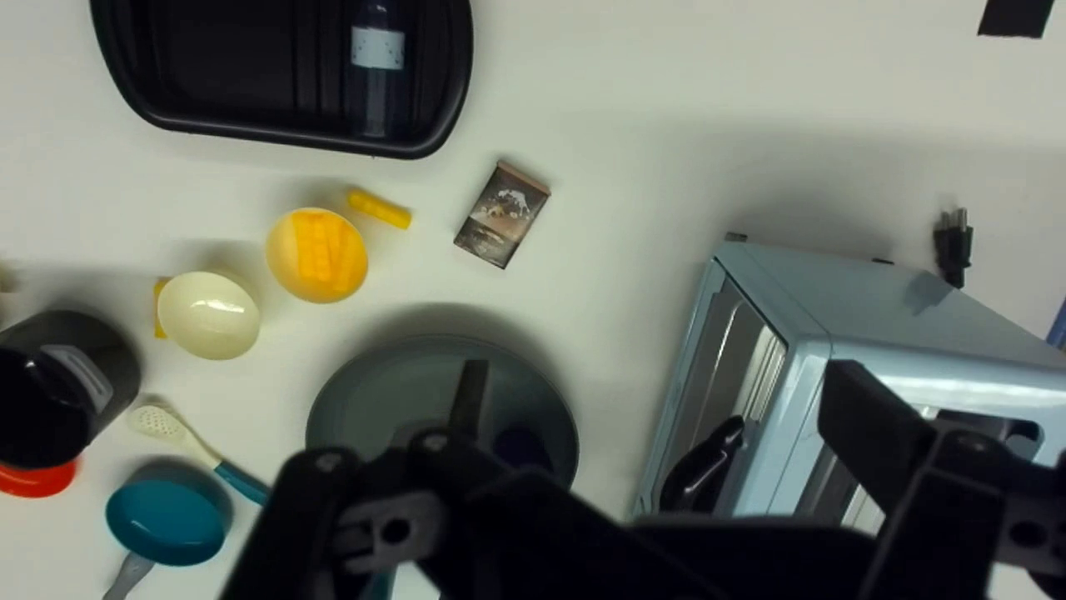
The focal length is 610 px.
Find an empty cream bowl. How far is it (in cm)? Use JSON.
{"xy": [207, 316], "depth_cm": 52.3}
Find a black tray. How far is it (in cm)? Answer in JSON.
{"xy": [291, 136], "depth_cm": 45.1}
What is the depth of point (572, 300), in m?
0.540
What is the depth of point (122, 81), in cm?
43.1
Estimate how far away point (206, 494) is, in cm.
60.6
